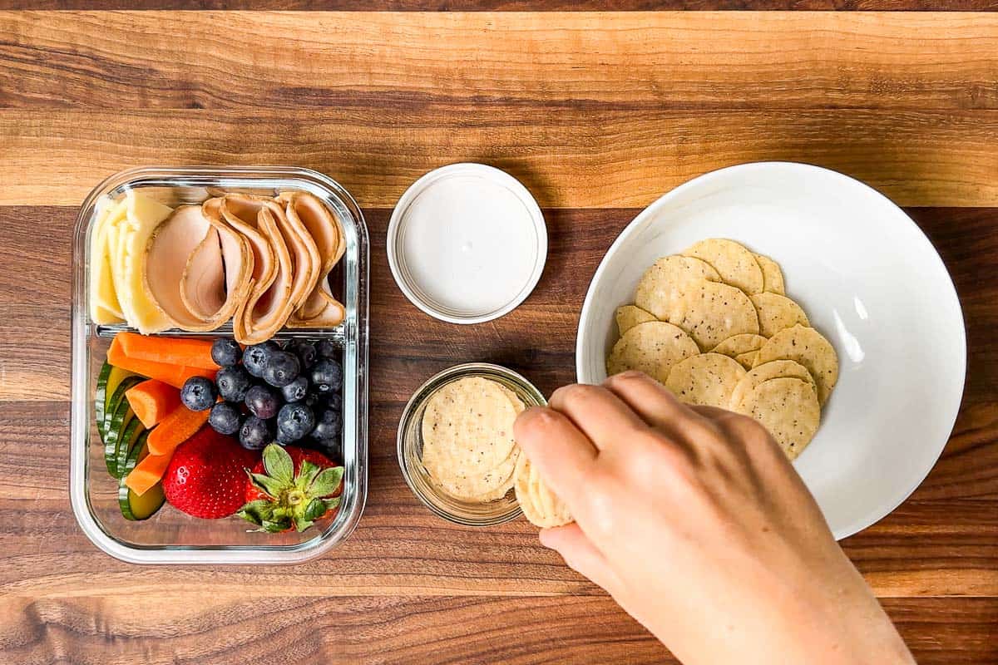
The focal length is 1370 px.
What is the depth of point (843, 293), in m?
0.70
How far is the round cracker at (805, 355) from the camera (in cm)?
70.2
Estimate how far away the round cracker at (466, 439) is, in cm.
70.3
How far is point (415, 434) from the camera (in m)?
0.70
